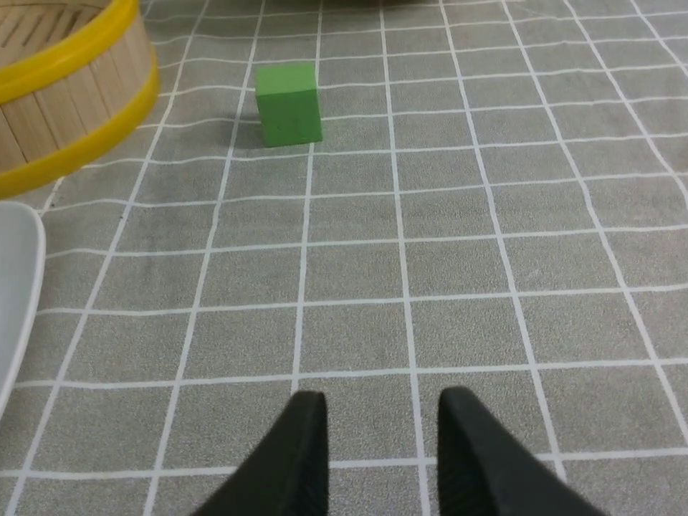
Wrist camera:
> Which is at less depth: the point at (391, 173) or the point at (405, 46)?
the point at (391, 173)
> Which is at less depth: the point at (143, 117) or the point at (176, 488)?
the point at (176, 488)
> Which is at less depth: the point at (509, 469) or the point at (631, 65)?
the point at (509, 469)
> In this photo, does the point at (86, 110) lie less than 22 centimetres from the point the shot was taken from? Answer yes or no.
no
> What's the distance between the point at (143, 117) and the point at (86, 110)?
roughly 4.7 centimetres
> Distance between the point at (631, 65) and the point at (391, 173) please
roughly 16.6 centimetres
